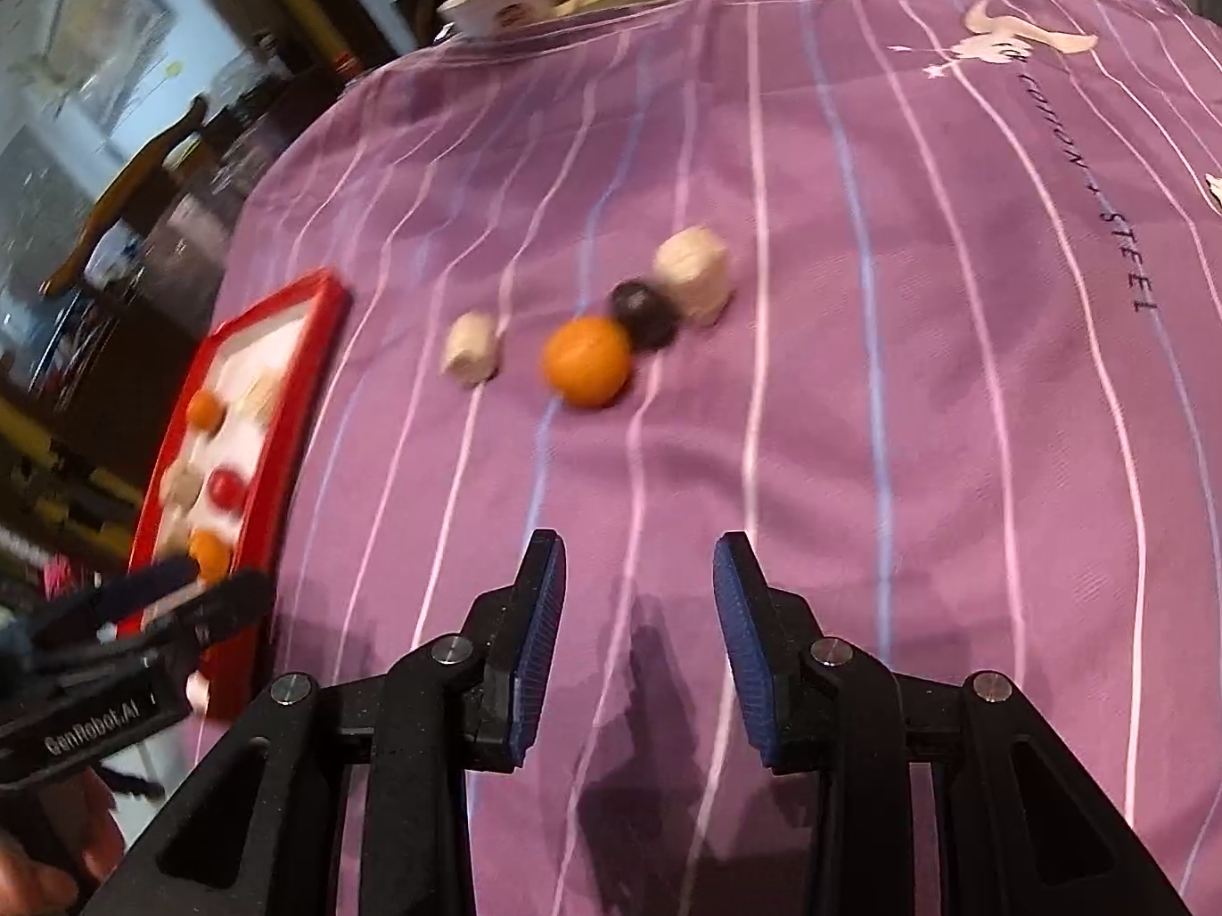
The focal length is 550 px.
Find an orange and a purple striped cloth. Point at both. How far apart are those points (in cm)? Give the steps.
Orange: pixel (590, 354), depth ≈ 20.2 cm
Purple striped cloth: pixel (996, 402), depth ≈ 15.6 cm
Difference in the image plane ≈ 14.0 cm
Depth difference = 20.2 - 15.6 = 4.6 cm
Total distance = √(difference in the image plane² + depth difference²) = √(14.0² + 4.6²) = 14.7 cm
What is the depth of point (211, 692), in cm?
18.0
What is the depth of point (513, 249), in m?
0.283
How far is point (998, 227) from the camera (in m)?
0.185
